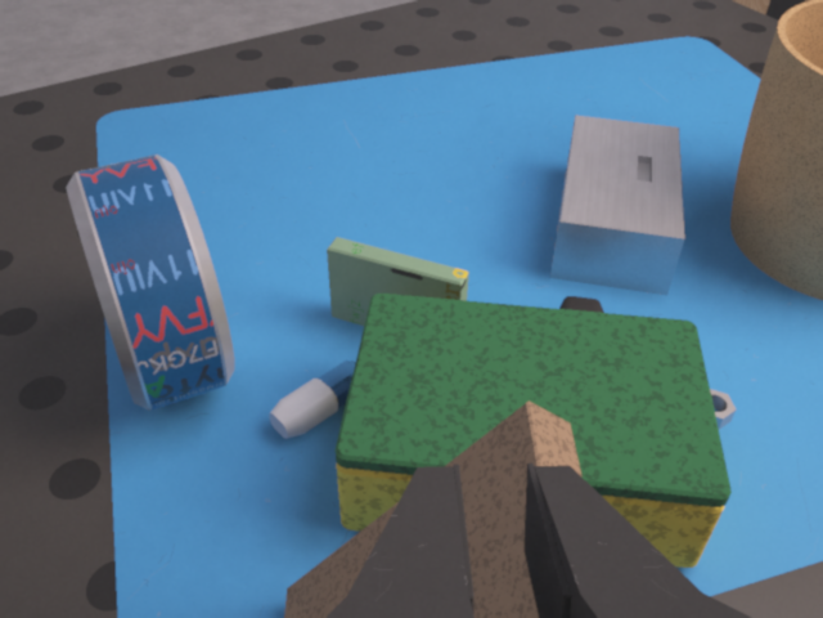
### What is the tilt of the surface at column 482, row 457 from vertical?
37°

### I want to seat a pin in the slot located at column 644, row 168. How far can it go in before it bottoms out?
0.4 cm

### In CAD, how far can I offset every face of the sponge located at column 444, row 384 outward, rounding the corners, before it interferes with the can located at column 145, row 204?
4.2 cm

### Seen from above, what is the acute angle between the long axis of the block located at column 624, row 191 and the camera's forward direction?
12°

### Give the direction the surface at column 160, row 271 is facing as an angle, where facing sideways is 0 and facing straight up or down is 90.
41°

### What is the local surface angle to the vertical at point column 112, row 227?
65°

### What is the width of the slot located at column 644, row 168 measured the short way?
0.6 cm

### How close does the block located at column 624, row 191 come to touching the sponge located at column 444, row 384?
5.9 cm

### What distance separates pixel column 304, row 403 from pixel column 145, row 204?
8.6 cm

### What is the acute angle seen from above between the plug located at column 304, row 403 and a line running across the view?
44°

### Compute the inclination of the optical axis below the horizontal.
42°

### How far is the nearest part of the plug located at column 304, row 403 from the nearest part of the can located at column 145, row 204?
1.8 cm

